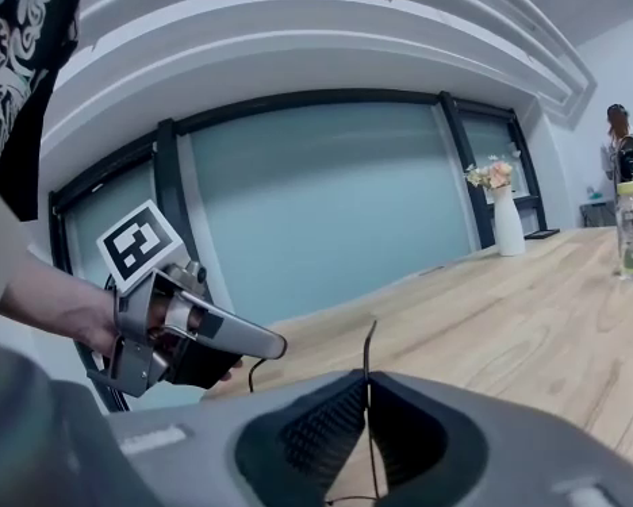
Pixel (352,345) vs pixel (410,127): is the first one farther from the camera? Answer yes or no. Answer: no
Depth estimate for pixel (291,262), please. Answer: 1.09 metres
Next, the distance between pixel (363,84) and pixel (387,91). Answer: 0.19 metres
